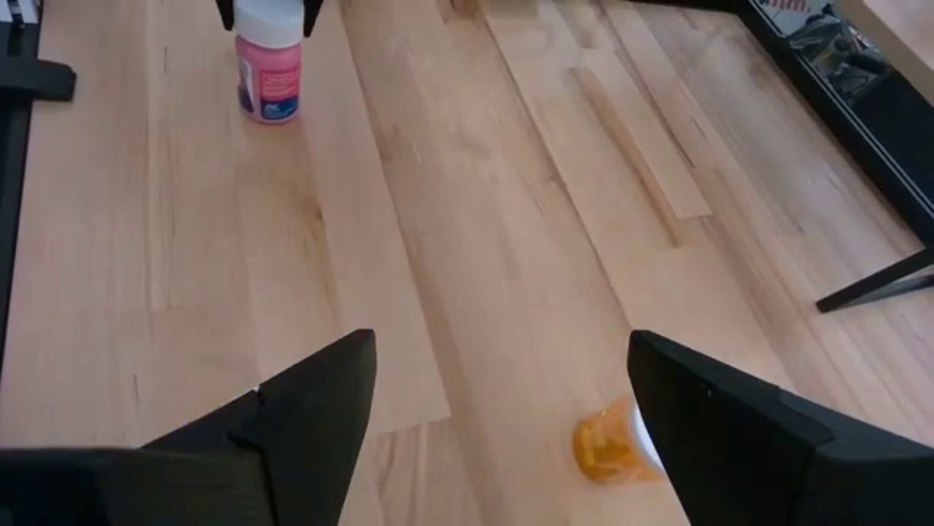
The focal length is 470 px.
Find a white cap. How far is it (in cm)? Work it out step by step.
Pixel: (264, 27)
Endpoints: (235, 24), (302, 24)
Size in the image = 302 - 235 = 67 px
Physical size ~ 3.6 cm
Distance from the camera = focal length * physical size / size in the image = 470 * 3.6 / 67 = 25.3 cm
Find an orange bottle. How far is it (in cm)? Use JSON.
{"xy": [615, 450], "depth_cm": 22.8}
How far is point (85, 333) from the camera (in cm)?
22.6
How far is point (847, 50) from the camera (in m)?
0.550
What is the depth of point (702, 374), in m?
0.081
